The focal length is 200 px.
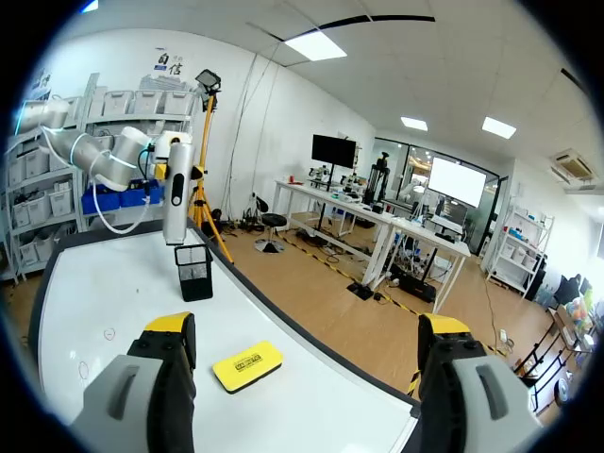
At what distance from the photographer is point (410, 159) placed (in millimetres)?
4955

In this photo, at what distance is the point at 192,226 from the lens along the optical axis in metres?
0.70

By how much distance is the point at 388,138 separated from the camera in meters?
5.17

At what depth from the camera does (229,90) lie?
6.551 feet

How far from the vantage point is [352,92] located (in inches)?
122.04

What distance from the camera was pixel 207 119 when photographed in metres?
1.44

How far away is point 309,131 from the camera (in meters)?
3.37

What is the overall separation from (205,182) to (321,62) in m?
2.42

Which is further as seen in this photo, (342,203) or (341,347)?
(342,203)

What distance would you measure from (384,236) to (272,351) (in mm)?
1682

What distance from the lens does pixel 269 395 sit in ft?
0.71

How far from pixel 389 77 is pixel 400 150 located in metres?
3.29

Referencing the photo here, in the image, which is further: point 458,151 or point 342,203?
point 458,151

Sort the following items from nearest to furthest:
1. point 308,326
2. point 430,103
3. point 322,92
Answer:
point 308,326
point 430,103
point 322,92

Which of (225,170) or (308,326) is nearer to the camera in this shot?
(308,326)

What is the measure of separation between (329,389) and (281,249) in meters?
2.17

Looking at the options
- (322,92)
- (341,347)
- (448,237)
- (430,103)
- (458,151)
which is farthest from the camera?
(458,151)

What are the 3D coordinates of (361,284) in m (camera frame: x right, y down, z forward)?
(0.565, 0.550, 1.942)

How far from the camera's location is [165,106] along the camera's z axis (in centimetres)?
117.1

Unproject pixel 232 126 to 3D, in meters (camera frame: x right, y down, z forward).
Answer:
(-1.001, -1.402, 2.280)

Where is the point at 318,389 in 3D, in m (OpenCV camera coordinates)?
(0.018, 0.249, 0.240)

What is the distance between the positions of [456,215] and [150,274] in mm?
2312

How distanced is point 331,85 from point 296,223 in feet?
8.71
